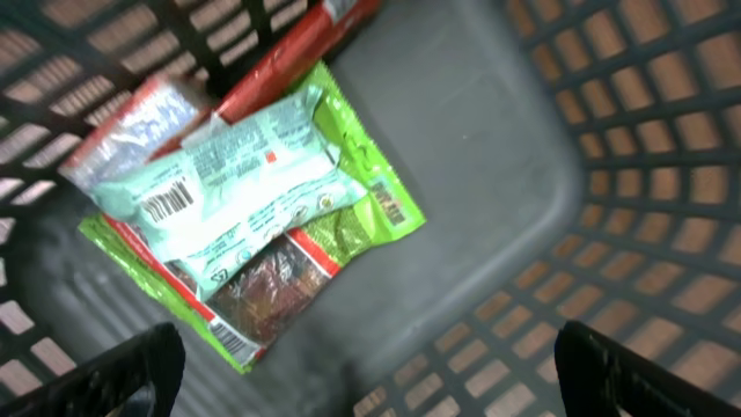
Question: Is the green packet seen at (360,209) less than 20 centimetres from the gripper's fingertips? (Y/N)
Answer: Y

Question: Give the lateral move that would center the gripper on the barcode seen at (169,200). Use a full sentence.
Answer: The lateral shift required before the jaws line up with the barcode seen at (169,200) is 10.0 centimetres to the left.

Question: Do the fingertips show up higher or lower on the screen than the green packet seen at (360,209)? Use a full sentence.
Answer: In the camera image, the fingertips appear lower than the green packet seen at (360,209).

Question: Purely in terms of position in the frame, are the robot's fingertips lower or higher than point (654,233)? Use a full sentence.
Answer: In the frame, the robot's fingertips appear lower than point (654,233).

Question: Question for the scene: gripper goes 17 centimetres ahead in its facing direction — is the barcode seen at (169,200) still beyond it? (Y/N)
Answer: N

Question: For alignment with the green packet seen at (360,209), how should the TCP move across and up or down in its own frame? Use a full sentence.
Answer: The alignment correction needed for the green packet seen at (360,209) in the tool frame is 0.7 centimetres to the left and 4.1 centimetres down.

